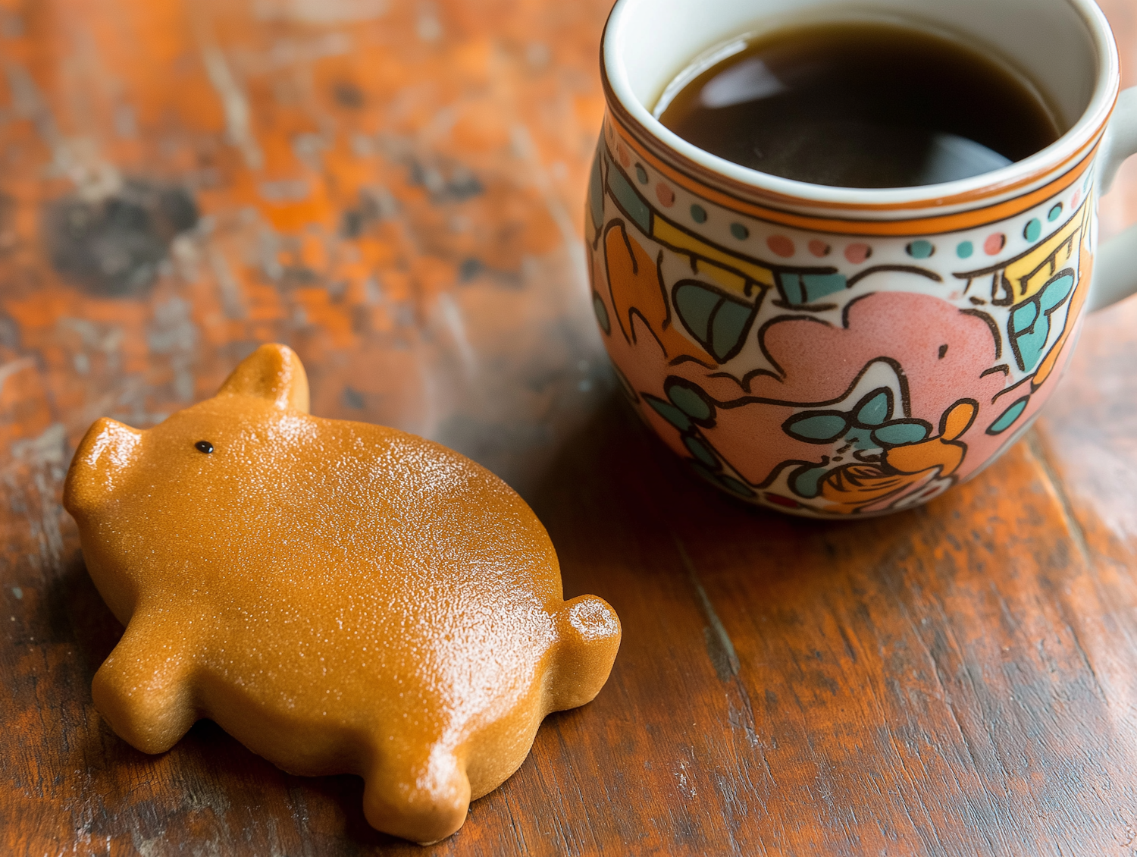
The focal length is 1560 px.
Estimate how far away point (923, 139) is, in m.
0.278
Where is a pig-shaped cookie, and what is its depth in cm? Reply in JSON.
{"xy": [327, 595], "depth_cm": 25.6}
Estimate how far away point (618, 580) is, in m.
0.287
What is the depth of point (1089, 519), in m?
0.294
